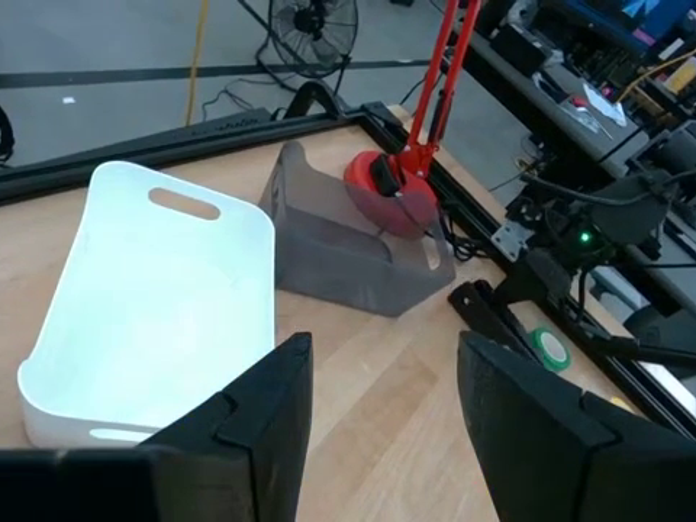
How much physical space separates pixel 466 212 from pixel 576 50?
70.9cm

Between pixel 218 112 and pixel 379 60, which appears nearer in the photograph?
pixel 218 112

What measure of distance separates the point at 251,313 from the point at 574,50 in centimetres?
117.2

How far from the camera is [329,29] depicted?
8.203ft

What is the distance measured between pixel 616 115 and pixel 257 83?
5.954 ft

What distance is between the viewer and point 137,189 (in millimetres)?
352

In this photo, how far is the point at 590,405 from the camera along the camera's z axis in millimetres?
70

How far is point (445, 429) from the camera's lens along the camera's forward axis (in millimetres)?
463

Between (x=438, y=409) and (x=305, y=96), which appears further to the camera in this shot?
(x=305, y=96)

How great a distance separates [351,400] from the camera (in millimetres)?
424

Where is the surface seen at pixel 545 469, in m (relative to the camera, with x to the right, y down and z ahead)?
(0.029, 0.030, 0.068)

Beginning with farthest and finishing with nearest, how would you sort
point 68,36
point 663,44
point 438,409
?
point 68,36 → point 663,44 → point 438,409

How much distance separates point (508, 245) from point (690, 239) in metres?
0.676

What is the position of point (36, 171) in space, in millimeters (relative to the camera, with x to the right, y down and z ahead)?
(-254, -73, 376)

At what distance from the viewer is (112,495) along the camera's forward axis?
0.036m

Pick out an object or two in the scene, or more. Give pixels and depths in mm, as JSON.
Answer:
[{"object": "white bin", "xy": [154, 311], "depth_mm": 308}]

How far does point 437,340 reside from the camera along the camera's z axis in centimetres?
54.3

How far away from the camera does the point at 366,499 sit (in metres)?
0.372
